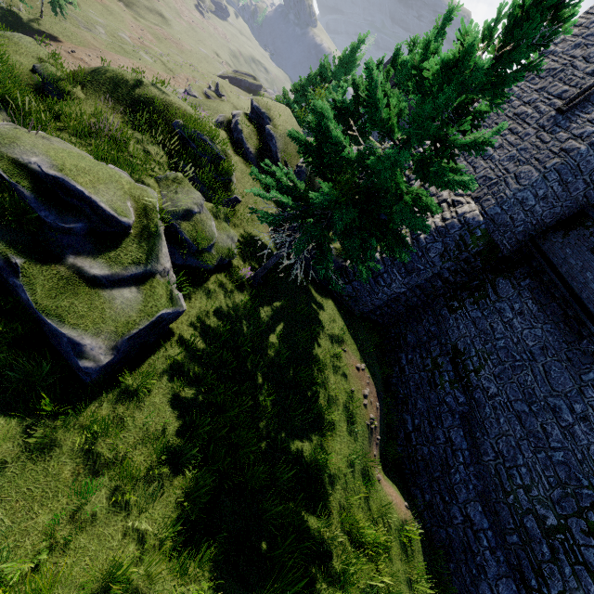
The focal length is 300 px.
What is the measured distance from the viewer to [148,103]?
1392 cm

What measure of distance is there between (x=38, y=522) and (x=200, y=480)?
2971 mm

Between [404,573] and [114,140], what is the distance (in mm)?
18093

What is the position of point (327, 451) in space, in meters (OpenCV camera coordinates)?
(1.03, 5.29, 10.16)

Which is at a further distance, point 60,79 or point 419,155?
point 60,79

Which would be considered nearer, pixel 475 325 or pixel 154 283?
pixel 154 283

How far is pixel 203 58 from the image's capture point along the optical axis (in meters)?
68.6

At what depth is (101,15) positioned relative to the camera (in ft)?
160

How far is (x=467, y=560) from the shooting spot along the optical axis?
11.8 metres

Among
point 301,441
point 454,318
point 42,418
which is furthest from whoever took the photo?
point 454,318

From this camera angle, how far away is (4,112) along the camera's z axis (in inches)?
346

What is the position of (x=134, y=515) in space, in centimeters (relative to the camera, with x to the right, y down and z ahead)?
(-337, 452, 615)

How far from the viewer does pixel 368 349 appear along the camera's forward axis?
15.6 meters

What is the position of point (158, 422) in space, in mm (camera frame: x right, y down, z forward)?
(-3551, 3219, 7602)

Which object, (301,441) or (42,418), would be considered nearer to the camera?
(42,418)

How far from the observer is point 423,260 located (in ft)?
49.7

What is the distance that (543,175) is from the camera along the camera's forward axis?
13.2 m

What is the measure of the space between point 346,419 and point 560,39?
23.1 meters

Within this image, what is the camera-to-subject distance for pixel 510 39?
6.23 metres

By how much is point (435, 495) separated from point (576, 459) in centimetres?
556

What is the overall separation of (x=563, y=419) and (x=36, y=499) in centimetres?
1682

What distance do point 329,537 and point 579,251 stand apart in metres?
15.5

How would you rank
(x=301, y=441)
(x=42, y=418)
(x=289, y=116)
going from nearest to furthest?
1. (x=42, y=418)
2. (x=301, y=441)
3. (x=289, y=116)
